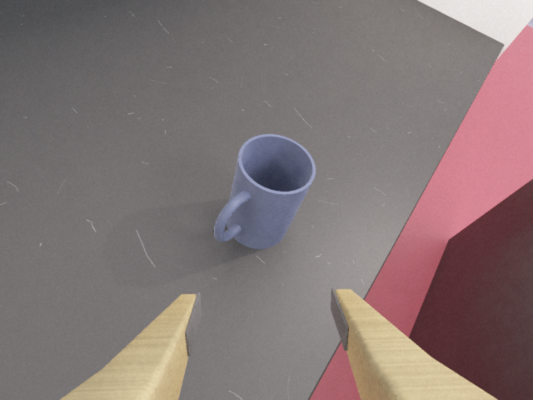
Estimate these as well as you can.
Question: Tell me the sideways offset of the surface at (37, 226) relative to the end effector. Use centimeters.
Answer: Just about 23.5 centimeters left.

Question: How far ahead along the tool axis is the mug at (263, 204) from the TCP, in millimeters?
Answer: I'd say 187 millimeters.

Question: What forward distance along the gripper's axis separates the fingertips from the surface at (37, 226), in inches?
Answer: About 8.4 inches.

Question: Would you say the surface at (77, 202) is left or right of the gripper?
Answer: Hmm, left.

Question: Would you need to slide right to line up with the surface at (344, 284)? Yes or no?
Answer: Yes

